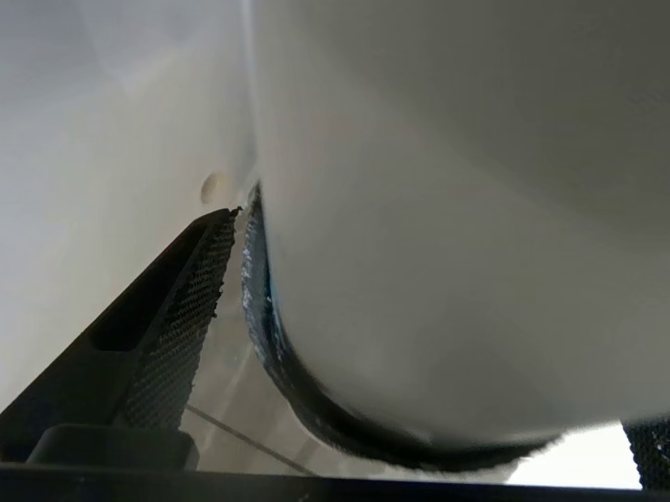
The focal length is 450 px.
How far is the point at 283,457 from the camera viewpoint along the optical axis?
23.4 cm

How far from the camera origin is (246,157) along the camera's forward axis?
282mm

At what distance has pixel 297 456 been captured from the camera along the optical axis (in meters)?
0.236

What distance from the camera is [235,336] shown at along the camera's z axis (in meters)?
0.262

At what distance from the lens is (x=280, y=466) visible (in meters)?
0.235
